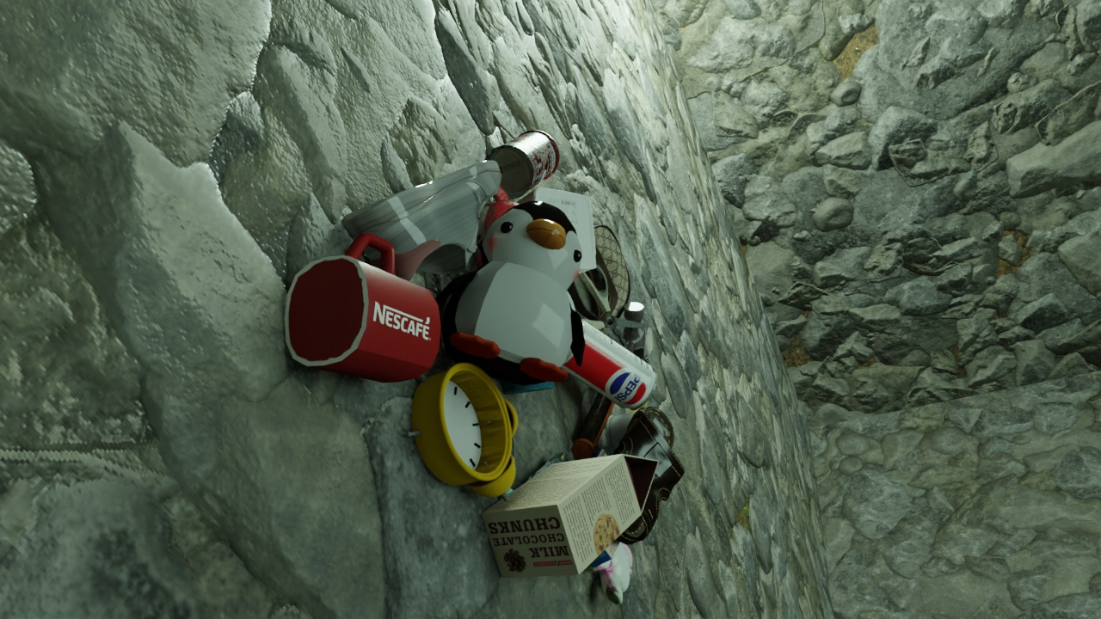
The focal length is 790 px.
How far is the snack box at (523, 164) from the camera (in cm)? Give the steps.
Edge pixels: (500, 183), (559, 152)
Physical size across the view ~ 8.9 cm
Size in pixels = sqrt((559 - 500)**2 + (183 - 152)**2) = 67 px
Depth = focal length * physical size / size in pixels = 790 * 8.9 / 67 = 104.9 cm
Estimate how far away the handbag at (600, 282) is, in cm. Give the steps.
Edge pixels: (614, 232), (580, 314)
Physical size across the view ~ 13.7 cm
Size in pixels = sqrt((614 - 580)**2 + (314 - 232)**2) = 89 px
Depth = focal length * physical size / size in pixels = 790 * 13.7 / 89 = 121.6 cm
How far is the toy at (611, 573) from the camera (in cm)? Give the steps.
Edge pixels: (617, 542), (617, 604)
Physical size across the view ~ 7.9 cm
Size in pixels = 604 - 542 = 62 px
Depth = focal length * physical size / size in pixels = 790 * 7.9 / 62 = 100.7 cm
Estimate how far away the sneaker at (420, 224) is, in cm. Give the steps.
Edge pixels: (346, 231), (501, 173)
Physical size across the view ~ 16.2 cm
Size in pixels = sqrt((501 - 346)**2 + (231 - 173)**2) = 165 px
Depth = focal length * physical size / size in pixels = 790 * 16.2 / 165 = 77.6 cm
